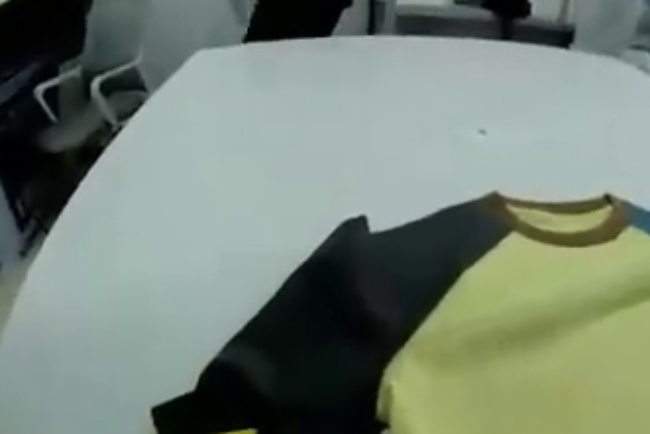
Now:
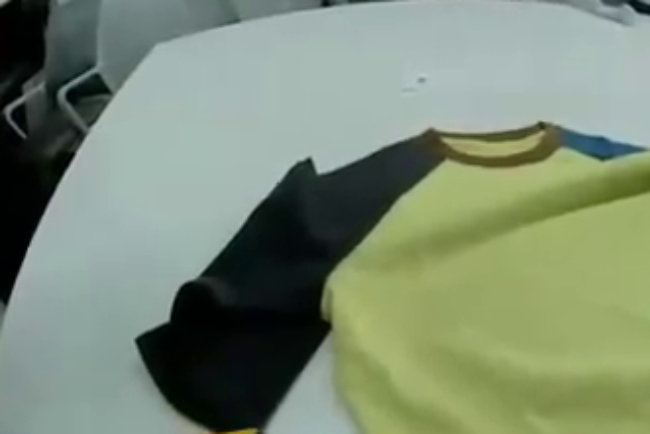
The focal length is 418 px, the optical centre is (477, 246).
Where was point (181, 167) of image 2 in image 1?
[214, 198]
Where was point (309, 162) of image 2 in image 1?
[362, 219]
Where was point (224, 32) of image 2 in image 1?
[271, 48]
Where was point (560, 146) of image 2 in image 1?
[628, 225]
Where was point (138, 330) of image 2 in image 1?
[155, 400]
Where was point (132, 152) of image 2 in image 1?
[161, 169]
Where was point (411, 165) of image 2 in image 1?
[474, 235]
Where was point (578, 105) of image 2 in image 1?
[641, 176]
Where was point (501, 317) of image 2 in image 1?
[574, 427]
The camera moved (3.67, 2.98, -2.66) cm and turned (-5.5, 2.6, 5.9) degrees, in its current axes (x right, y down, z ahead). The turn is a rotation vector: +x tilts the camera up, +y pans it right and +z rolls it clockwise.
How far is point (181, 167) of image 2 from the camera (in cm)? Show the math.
Match in image 1: (214, 198)
Lens distortion: too large to triangulate
Depth ≈ 32.9 cm
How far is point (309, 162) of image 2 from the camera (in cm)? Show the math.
Match in image 1: (362, 219)
Lens distortion: too large to triangulate
Depth ≈ 31.5 cm
